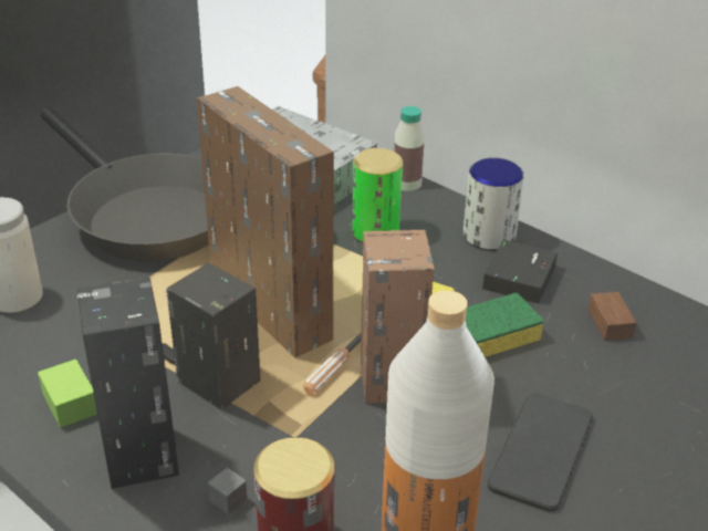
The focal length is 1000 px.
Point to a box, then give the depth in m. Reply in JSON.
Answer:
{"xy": [215, 334], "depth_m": 1.067}

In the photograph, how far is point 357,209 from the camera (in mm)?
1377

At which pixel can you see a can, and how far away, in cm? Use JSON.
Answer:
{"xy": [376, 191], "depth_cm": 134.5}

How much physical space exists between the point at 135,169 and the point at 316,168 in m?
0.515

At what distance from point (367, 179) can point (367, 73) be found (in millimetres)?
438

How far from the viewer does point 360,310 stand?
128.2cm

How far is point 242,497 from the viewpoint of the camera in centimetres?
102.1

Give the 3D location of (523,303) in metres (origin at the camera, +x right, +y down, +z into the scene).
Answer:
(0.211, 0.047, 1.247)

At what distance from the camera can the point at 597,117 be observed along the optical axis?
1.442 metres

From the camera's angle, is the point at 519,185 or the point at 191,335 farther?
the point at 519,185

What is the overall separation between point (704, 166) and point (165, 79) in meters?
0.931

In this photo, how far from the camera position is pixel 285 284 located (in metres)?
1.154

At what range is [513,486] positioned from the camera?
1037 mm

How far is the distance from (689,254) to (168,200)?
759 millimetres

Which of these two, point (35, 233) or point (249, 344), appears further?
point (35, 233)

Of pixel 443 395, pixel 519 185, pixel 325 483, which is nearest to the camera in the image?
pixel 443 395

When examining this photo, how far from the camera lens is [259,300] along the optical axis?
1.230 meters

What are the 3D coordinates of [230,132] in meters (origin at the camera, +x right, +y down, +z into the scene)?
(-0.139, -0.150, 1.133)

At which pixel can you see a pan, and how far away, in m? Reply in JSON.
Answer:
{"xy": [137, 200], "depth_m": 1.477}

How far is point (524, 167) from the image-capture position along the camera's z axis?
61.98 inches
